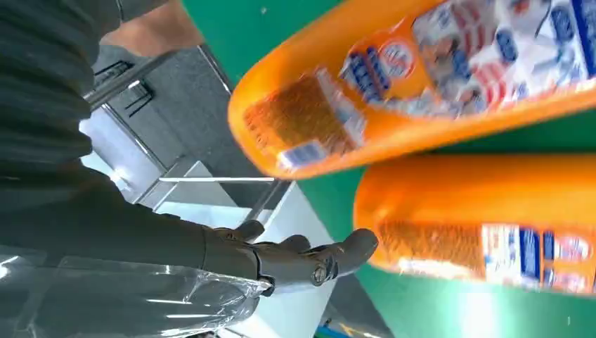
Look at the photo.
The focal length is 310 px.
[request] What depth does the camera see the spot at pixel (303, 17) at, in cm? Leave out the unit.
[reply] 19.4
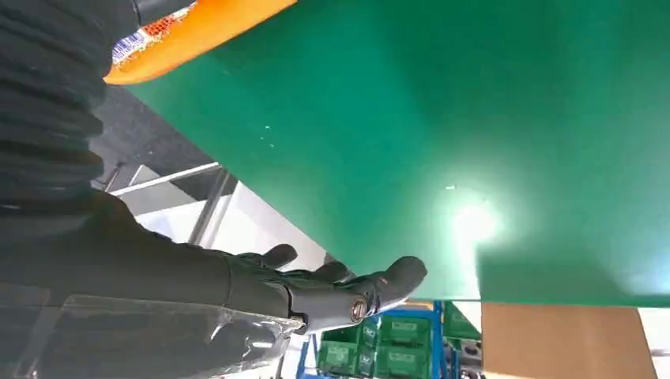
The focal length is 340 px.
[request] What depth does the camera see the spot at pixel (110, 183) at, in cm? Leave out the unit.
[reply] 168.4
